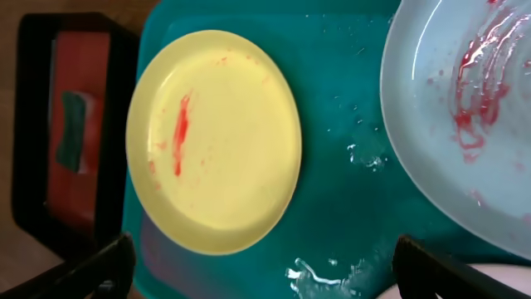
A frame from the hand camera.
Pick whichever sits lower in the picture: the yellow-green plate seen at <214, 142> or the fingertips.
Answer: the fingertips
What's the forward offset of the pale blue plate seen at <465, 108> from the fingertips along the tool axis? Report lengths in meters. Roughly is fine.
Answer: 0.08
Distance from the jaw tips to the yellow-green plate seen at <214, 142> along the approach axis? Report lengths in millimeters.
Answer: 152
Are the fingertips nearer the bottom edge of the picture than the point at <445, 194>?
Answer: yes
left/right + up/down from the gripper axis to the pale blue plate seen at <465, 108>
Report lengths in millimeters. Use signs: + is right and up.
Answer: [115, 29]
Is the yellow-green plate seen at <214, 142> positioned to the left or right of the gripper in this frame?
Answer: left
